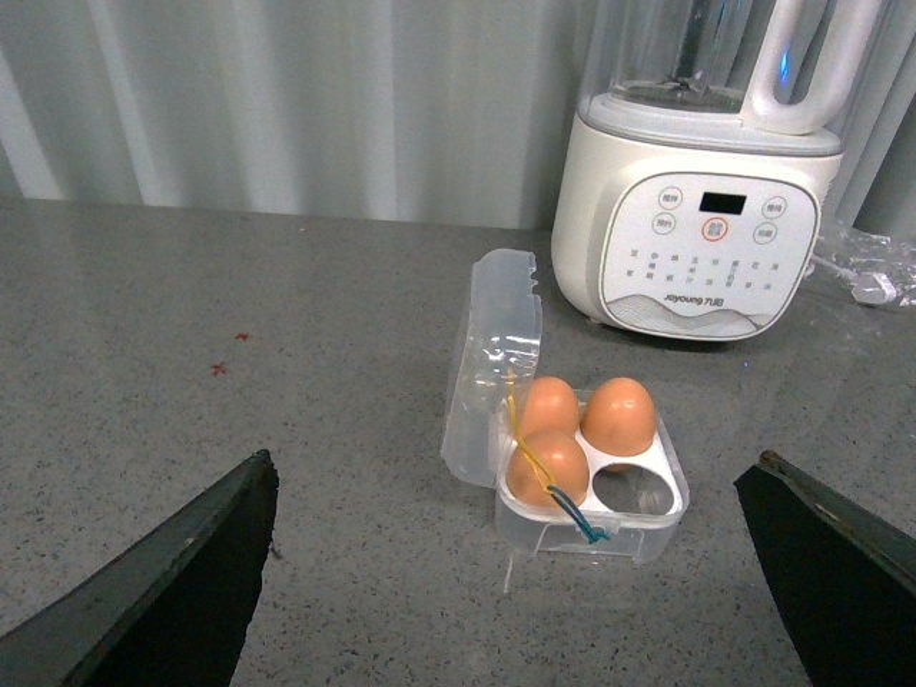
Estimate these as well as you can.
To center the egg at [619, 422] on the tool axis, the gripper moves 8 cm to the right and 12 cm down.
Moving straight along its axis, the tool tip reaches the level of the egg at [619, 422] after 18 cm.
